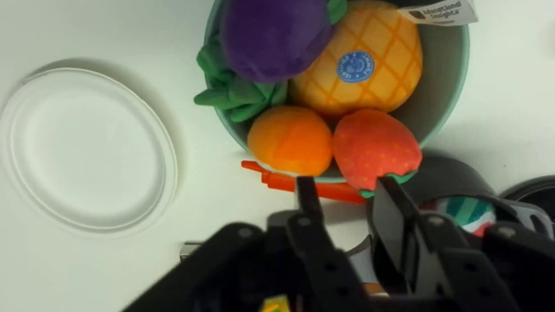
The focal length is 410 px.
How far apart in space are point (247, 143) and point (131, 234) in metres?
0.215

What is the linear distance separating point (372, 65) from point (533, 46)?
160 mm

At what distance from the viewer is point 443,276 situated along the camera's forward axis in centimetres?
9.7

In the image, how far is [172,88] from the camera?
0.370 metres

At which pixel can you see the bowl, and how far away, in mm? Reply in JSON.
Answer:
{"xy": [445, 61], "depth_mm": 271}

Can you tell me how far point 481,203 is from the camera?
293mm

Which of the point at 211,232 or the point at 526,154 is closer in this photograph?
the point at 526,154

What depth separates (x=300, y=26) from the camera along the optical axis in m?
0.224

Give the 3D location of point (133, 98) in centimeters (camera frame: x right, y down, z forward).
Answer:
(-12.8, -5.1, 36.1)

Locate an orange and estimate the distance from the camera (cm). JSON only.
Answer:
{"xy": [288, 140], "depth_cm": 26.0}

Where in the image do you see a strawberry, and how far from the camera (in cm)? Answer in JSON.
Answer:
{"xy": [374, 145], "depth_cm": 24.7}

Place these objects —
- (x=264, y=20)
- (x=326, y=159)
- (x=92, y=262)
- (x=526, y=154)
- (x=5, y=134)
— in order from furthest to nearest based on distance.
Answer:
(x=92, y=262) → (x=5, y=134) → (x=526, y=154) → (x=326, y=159) → (x=264, y=20)

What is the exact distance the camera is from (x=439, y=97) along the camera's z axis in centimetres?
27.8

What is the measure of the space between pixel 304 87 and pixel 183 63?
13.2 centimetres

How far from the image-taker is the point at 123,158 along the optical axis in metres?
0.399

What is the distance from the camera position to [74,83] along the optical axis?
36.7 centimetres

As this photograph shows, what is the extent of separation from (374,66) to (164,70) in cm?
19.2

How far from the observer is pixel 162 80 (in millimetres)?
368

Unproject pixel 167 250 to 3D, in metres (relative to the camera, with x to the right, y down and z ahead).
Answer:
(-0.120, 0.102, 0.442)

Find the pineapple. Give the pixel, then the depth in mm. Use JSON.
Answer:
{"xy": [379, 52], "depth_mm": 262}

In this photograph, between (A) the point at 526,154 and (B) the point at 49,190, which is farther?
(B) the point at 49,190
